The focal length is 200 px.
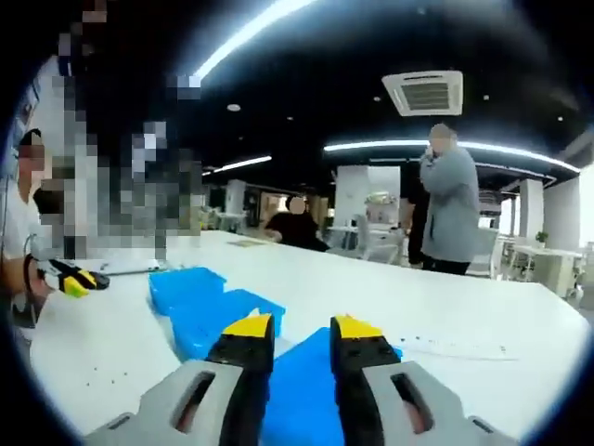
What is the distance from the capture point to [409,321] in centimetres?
34.2

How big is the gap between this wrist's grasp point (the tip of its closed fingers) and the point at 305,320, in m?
0.28

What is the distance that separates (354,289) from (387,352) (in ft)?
1.70

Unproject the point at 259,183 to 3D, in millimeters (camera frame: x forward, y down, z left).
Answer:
(4709, -1020, 1061)

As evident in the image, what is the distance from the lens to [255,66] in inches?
67.53

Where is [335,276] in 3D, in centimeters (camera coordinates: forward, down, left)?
(66.5, 18.2, -11.7)

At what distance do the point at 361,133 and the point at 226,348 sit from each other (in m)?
3.79

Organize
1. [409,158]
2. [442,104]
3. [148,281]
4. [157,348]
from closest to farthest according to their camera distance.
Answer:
[157,348] → [148,281] → [442,104] → [409,158]

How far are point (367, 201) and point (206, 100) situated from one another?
3.56 m

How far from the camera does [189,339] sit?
0.18 m

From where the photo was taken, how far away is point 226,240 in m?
1.24

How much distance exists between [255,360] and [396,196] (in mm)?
4050

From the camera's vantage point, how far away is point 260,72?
1846 millimetres

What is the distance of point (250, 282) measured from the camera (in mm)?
554

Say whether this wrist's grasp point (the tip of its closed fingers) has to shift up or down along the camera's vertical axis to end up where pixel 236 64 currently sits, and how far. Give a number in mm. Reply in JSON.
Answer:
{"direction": "up", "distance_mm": 1965}

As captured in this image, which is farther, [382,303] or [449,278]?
[449,278]

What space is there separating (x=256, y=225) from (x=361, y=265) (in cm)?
414.4

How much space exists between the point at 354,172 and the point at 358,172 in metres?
0.12

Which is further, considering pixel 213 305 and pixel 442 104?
pixel 442 104

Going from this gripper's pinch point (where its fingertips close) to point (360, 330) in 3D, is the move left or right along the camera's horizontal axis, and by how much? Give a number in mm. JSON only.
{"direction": "right", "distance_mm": 18}

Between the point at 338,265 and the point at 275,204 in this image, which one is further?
the point at 275,204

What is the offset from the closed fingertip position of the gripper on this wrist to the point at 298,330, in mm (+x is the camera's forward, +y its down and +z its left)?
(196, 139, 18)

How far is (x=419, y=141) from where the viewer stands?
2894 mm

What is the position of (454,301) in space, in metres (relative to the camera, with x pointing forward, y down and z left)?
(0.403, 0.221, -0.437)

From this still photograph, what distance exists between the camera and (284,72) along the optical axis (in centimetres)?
184.0

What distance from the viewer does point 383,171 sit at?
380.0 centimetres

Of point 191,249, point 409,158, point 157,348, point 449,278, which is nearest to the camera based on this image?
point 157,348
